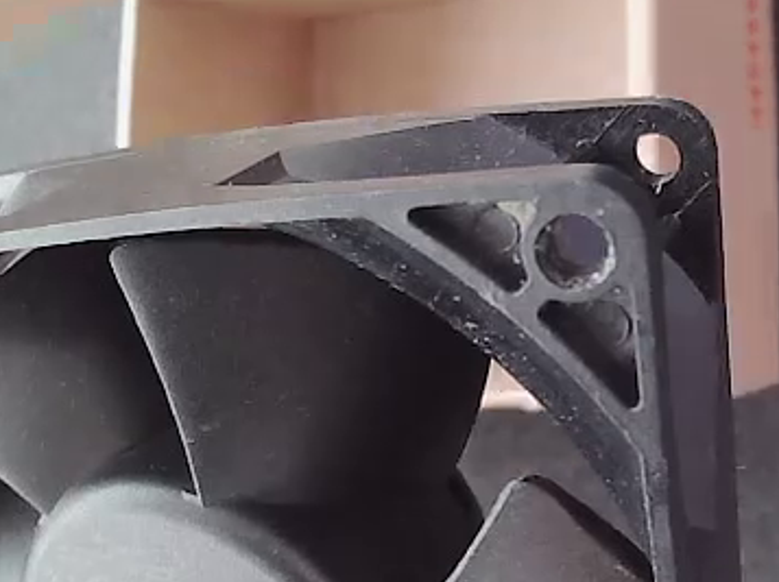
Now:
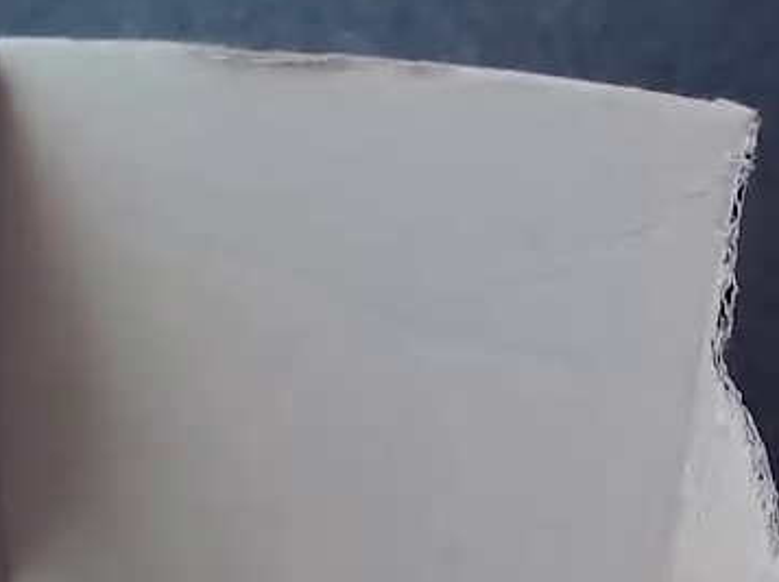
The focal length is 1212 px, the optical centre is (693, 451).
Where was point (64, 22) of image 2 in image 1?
out of view
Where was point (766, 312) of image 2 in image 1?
out of view
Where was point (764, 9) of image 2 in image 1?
out of view
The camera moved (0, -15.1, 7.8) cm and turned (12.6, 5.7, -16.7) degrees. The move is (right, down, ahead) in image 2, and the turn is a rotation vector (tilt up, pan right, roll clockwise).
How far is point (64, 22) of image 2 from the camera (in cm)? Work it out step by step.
Match in image 1: out of view, so can't triangulate
Depth ≈ 39.4 cm
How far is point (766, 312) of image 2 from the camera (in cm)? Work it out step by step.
Match in image 1: out of view, so can't triangulate
Depth ≈ 29.3 cm
